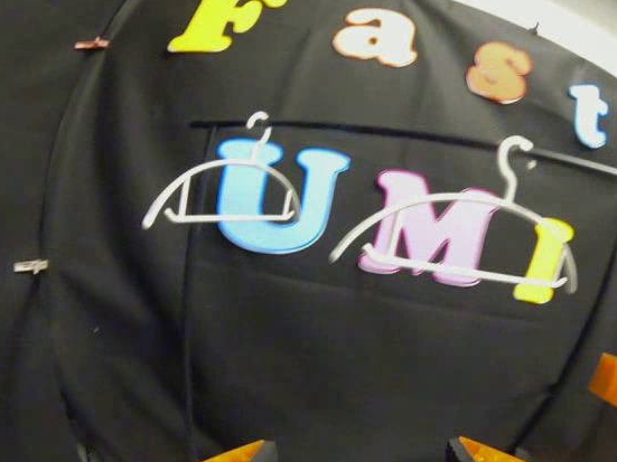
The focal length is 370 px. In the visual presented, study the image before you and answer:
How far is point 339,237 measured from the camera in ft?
2.925

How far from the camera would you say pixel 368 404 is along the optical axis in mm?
935

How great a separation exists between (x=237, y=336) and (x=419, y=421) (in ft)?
2.123

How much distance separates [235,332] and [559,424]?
1.186m

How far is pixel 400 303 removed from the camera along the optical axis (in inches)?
35.44

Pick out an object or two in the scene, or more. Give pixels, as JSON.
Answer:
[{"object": "small clip", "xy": [30, 265]}]

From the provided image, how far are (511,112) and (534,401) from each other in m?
1.075

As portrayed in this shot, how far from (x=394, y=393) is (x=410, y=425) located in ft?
0.559

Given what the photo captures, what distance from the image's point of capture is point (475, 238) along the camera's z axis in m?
0.877

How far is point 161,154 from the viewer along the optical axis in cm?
88.4

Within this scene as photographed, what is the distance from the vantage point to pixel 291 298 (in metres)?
0.905

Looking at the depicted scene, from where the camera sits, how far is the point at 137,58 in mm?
862

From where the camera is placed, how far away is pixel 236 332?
2.994 feet

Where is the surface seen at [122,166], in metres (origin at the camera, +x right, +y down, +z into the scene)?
(-0.506, -0.214, 0.868)

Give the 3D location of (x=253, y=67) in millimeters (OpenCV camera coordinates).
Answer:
(-161, -500, 865)
